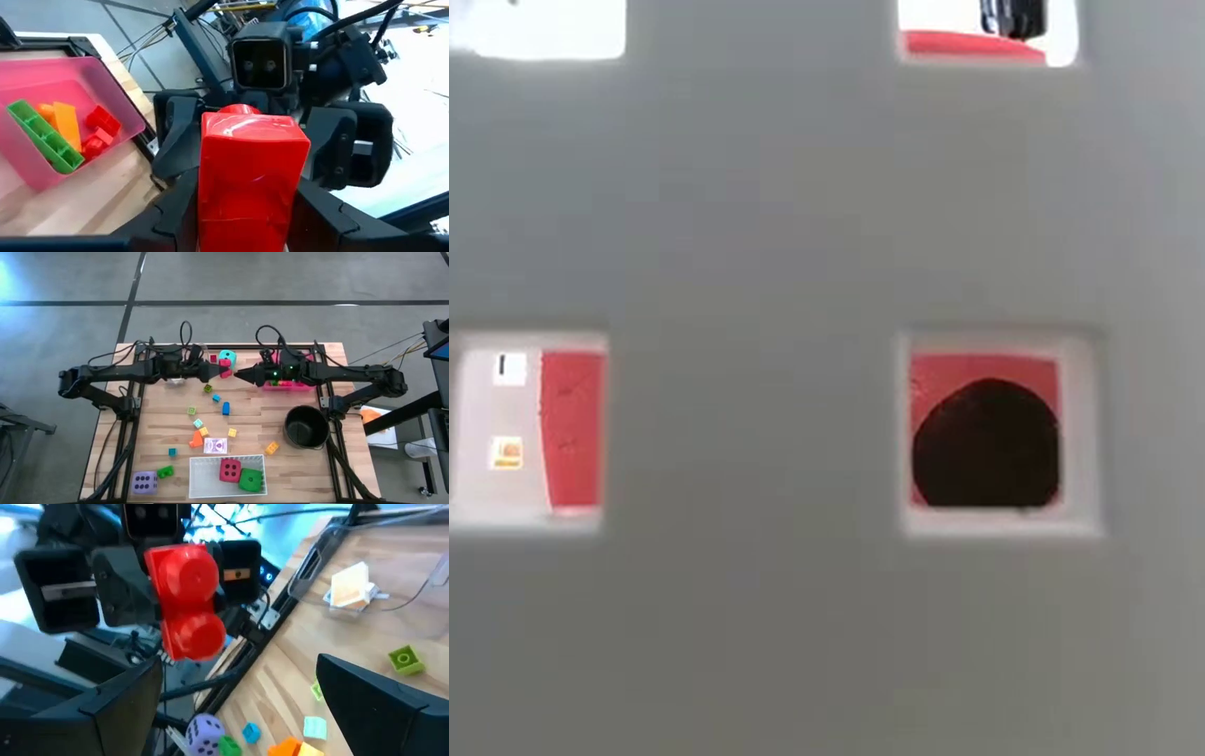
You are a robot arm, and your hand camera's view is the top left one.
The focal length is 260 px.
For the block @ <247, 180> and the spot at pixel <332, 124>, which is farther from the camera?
the spot at pixel <332, 124>
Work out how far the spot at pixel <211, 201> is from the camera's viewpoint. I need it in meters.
approximately 0.080 m
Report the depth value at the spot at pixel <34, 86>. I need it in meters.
approximately 0.458 m
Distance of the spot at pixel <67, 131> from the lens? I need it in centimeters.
approximately 42.6 cm
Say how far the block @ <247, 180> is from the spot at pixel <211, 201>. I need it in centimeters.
approximately 1.3 cm
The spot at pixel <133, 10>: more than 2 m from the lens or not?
yep
